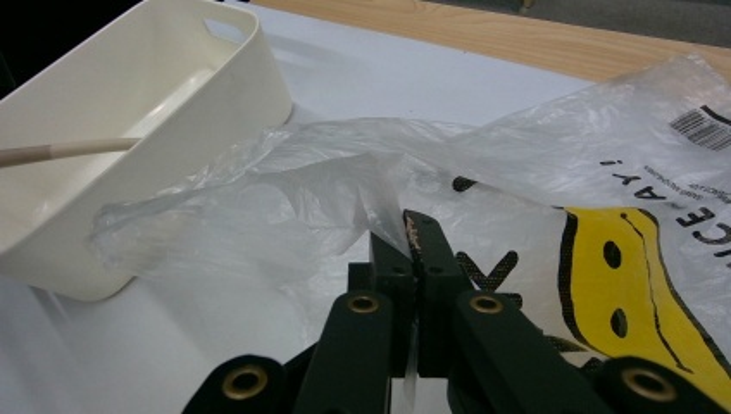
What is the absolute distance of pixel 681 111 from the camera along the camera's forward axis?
0.856 feet

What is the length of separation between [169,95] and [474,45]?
1.163 feet

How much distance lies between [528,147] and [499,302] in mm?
239

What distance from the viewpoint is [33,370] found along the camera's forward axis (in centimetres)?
28.4

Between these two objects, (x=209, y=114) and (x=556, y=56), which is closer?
(x=209, y=114)

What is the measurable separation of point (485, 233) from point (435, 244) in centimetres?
14.8

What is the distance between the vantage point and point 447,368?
7.5 centimetres

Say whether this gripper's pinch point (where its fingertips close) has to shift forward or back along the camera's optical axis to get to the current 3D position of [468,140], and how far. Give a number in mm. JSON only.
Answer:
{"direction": "forward", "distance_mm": 176}

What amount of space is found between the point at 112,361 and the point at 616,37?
507 millimetres

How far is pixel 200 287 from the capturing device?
288 mm

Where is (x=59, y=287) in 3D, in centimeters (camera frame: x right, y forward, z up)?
(-21.9, 26.7, -5.7)

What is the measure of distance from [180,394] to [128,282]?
11.4cm

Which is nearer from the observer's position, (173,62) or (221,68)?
(221,68)

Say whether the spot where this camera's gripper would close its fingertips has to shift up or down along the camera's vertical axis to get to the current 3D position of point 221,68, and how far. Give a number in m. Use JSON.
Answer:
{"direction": "up", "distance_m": 0.113}

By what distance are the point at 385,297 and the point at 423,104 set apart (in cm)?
29.3

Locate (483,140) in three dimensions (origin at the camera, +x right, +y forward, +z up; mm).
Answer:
(92, 287, 52)

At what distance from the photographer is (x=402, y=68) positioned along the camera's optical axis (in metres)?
0.371

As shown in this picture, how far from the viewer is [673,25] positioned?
1096 millimetres

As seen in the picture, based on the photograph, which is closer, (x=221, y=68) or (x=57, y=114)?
(x=221, y=68)

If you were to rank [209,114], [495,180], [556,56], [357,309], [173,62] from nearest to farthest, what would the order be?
[357,309]
[495,180]
[209,114]
[556,56]
[173,62]

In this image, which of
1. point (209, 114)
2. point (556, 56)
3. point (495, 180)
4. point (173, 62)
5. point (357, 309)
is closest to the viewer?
point (357, 309)

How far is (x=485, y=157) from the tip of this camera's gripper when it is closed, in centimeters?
18.9

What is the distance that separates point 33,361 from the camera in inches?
11.32

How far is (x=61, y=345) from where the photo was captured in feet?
0.950

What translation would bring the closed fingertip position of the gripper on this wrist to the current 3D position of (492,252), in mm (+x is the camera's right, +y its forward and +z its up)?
(66, 107, -18)

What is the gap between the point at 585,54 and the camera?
1.135 ft

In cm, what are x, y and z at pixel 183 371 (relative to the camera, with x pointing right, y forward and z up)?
(-12.4, 25.4, -11.2)
